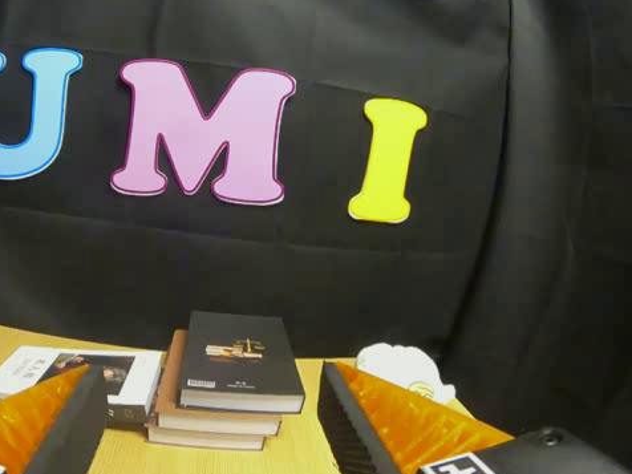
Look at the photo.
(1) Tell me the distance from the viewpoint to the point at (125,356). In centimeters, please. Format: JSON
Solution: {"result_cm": 63.7}
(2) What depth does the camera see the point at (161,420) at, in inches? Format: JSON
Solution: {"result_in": 20.0}
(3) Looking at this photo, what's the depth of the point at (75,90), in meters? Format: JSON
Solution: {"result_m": 0.734}
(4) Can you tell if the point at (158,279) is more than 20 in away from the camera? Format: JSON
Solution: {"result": true}
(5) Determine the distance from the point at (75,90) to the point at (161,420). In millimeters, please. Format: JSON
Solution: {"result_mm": 723}
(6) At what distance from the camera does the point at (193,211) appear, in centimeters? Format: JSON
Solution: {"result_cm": 87.4}
